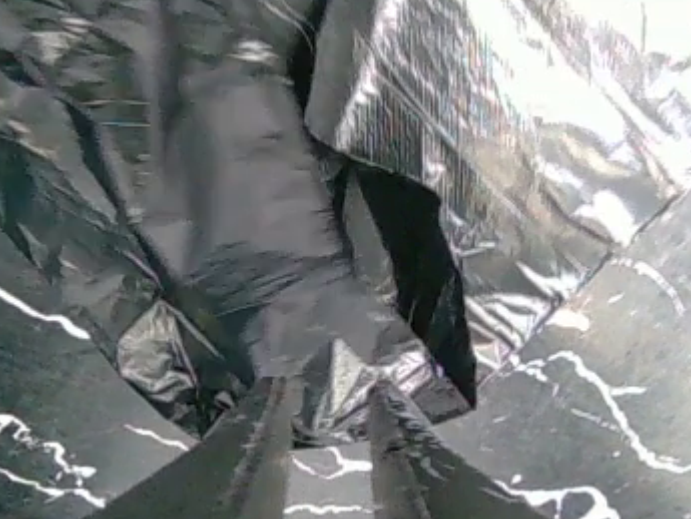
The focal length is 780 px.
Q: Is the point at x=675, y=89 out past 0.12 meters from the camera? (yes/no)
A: Yes.
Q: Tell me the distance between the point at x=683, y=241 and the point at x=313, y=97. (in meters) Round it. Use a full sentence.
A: The segment joining the point at x=683, y=241 and the point at x=313, y=97 has a length of 0.12 meters.
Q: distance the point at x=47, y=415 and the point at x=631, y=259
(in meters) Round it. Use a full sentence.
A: The distance of the point at x=47, y=415 from the point at x=631, y=259 is about 0.18 meters.
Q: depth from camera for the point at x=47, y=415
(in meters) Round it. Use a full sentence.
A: The camera sees the point at x=47, y=415 at a depth of 0.24 meters.
